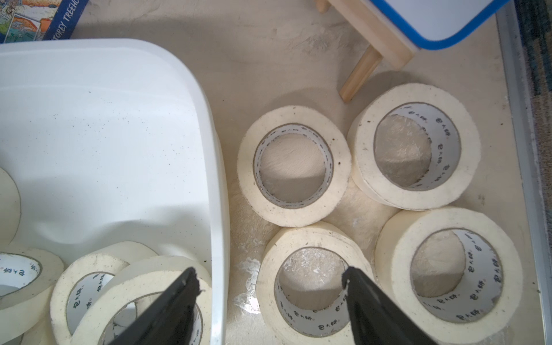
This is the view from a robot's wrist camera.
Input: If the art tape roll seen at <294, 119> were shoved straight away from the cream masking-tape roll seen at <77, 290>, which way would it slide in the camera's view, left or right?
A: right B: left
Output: A: right
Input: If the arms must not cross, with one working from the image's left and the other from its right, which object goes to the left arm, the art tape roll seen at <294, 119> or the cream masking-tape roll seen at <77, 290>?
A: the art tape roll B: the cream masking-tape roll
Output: B: the cream masking-tape roll
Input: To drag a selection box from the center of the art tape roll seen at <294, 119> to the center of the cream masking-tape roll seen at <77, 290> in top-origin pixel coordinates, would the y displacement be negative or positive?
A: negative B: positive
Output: B: positive
